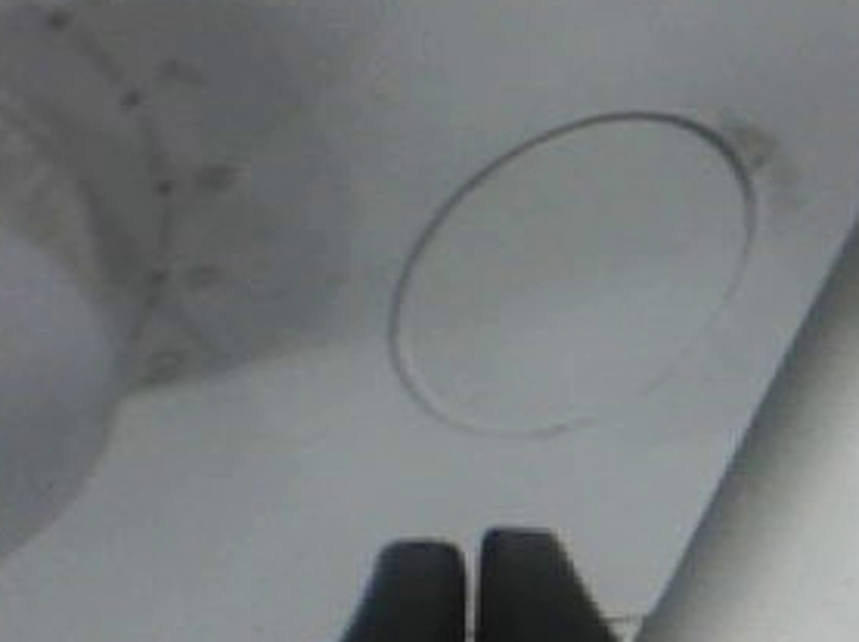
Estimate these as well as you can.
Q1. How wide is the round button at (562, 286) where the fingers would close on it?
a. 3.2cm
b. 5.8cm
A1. a

